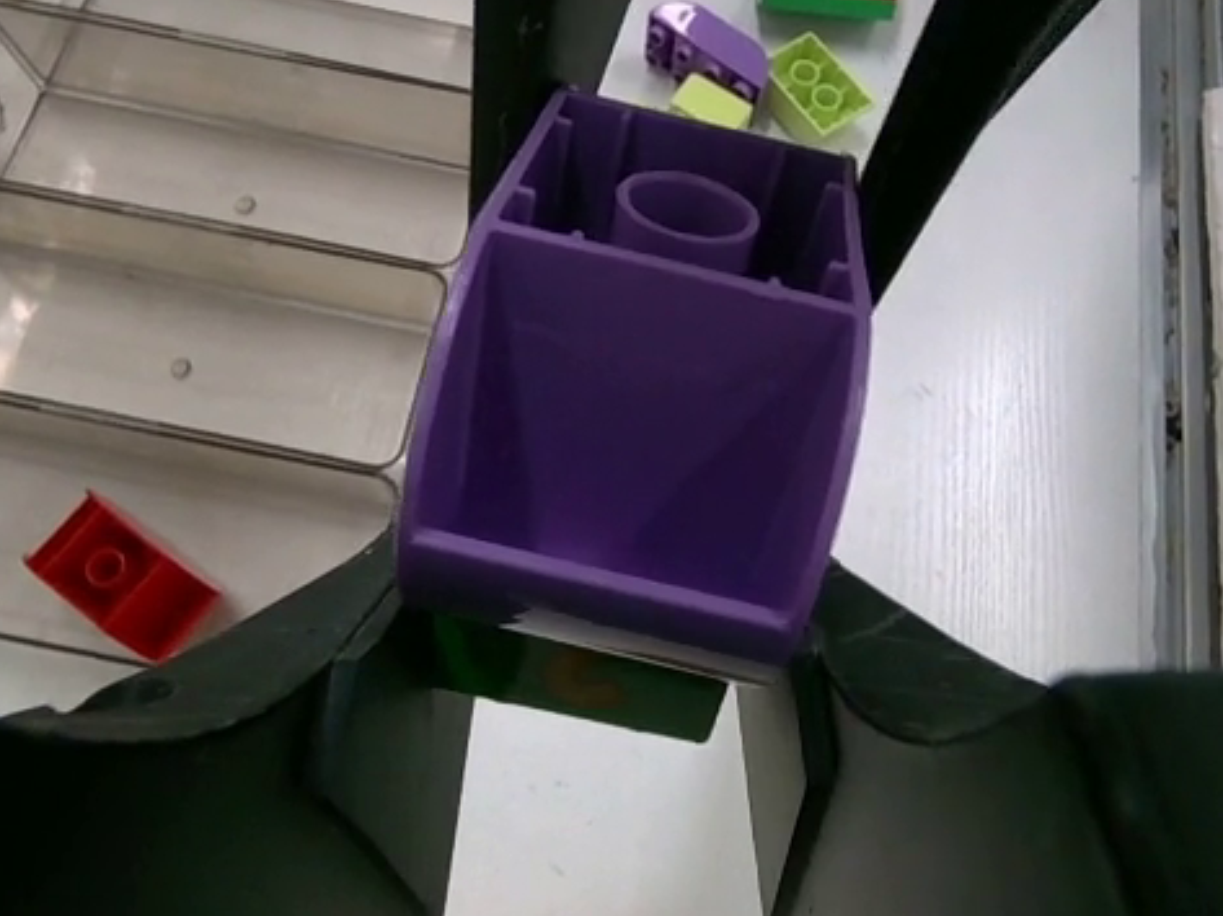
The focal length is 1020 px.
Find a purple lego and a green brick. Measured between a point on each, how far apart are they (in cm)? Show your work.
Purple lego: pixel (642, 410), depth ≈ 8.5 cm
Green brick: pixel (815, 91), depth ≈ 45.9 cm
Offset across the image ≈ 15.9 cm
Depth offset = 45.9 - 8.5 = 37.4 cm
Straight-line distance = sqrt(offset across the image^2 + depth offset^2) = sqrt(15.9^2 + 37.4^2) = 40.6 cm
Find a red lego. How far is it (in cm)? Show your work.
Position in the image: (102, 560)
Edge pixels: (90, 617), (154, 539)
Size in pixels = sqrt((154 - 90)^2 + (617 - 539)^2) = 101 px
True size ≈ 3.4 cm
Depth = focal length * true size / size in pixels = 1020 * 3.4 / 101 = 34.3 cm
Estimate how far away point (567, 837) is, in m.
0.367
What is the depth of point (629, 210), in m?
0.090
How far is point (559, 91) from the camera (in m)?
0.104
